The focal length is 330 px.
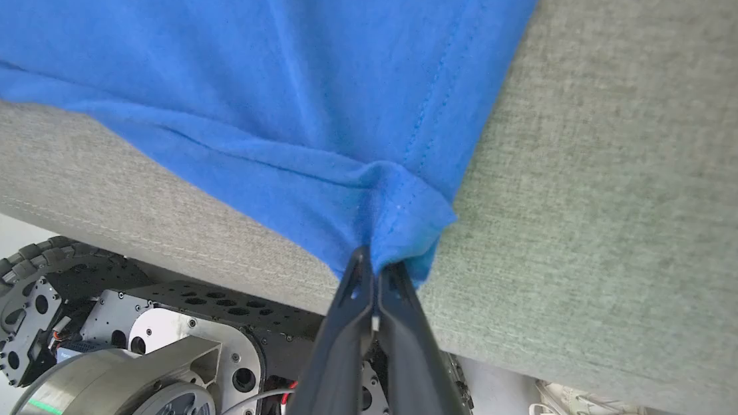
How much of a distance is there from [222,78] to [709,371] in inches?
7.56

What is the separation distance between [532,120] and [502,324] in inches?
2.74

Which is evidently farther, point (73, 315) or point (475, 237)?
point (73, 315)

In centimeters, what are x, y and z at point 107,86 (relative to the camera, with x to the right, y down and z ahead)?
(-10.1, -4.7, 13.2)

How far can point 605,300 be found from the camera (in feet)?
0.326

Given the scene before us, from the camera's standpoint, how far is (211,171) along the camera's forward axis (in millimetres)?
123

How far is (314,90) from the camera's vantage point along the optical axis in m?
0.110

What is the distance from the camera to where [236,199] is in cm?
12.2

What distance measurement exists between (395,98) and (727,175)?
9.9 centimetres

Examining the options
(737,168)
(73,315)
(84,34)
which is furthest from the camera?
(73,315)

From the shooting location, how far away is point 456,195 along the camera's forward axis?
10.7cm

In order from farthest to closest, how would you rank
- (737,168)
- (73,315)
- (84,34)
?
(73,315)
(84,34)
(737,168)

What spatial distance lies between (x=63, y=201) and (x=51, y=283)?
0.454 feet

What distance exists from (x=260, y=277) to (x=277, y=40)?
0.089 meters

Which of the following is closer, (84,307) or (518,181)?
(518,181)

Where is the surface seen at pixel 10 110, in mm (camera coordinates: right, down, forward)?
(-172, -47, 158)

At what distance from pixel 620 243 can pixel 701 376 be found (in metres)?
0.056

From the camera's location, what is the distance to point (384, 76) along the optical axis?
107 millimetres

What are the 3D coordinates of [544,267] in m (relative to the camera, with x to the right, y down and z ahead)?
(0.059, 0.020, 0.106)

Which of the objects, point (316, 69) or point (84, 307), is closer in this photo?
point (316, 69)

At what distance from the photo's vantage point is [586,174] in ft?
0.322

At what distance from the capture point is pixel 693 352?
0.310 ft

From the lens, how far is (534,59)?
9.9 centimetres
